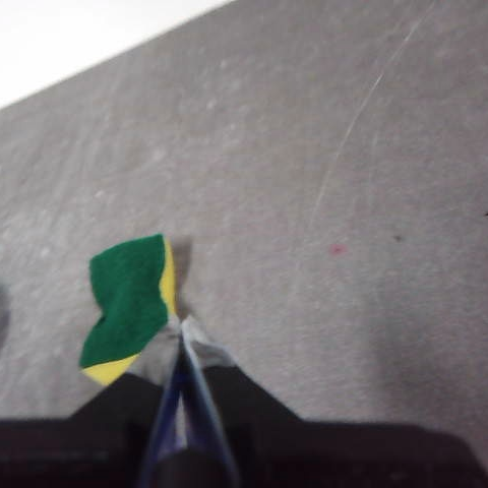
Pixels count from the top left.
hmm, the cloth near (x=128, y=303)... left of my hand or right?
I'd say left.
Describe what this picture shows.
A gripper at the bottom of the view is at a small green and yellow piece of fabric on a scuffed grey surface.
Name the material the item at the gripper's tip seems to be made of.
Fabric, possibly felt
Question for the scene: gripper goes 21 cm ahead in its facing direction — is the cloth near (x=128, y=303) still beyond it? Yes or no?
no
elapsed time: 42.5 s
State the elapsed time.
42.5 s
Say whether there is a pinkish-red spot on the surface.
Yes, there is one.
